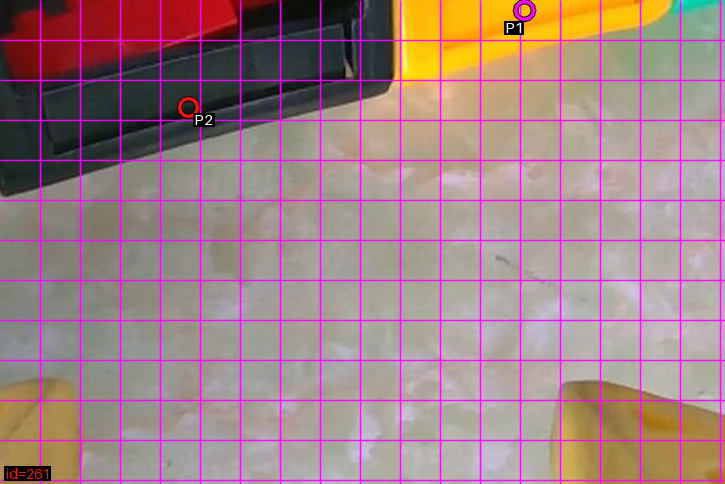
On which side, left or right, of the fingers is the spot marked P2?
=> Left.
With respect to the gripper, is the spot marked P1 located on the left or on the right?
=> Right.
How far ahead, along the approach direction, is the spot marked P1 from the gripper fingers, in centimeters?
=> 17.5 cm.
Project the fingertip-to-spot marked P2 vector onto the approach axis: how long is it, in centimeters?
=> 11.8 cm.
